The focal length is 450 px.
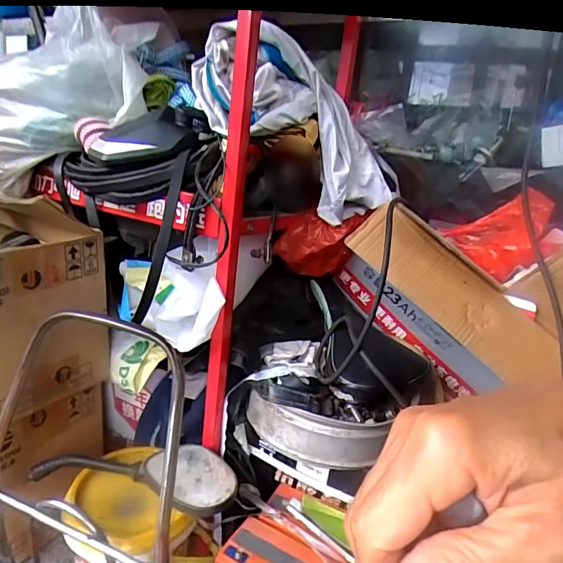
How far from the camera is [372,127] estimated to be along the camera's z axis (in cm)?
80.2

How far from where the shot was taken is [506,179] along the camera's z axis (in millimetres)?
699

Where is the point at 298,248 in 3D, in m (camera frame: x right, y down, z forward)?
(0.026, -0.050, 0.694)

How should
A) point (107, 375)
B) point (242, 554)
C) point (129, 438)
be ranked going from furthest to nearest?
point (129, 438) > point (107, 375) > point (242, 554)

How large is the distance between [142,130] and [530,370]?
582mm

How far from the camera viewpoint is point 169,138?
0.605 meters

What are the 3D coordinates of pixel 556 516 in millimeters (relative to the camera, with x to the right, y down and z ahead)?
(88, 76, 146)

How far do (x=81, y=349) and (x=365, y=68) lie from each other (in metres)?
0.880

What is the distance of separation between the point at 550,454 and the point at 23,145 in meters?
0.744

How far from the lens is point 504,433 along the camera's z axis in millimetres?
159

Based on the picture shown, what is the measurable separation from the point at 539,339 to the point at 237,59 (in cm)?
50.9

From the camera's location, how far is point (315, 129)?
0.617 meters

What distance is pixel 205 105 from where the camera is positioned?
0.600 metres

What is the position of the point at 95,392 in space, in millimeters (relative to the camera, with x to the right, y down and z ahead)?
(-305, 182, 743)

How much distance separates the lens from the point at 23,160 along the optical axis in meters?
0.683

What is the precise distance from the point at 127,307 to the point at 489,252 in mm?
530

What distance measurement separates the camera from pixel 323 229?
69.6 centimetres

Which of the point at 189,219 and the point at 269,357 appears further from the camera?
the point at 269,357

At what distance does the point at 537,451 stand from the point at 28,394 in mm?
620

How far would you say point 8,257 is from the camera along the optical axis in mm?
530

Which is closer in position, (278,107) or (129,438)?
(278,107)

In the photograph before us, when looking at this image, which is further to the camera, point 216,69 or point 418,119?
point 418,119

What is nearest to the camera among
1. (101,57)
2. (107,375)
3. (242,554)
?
(242,554)
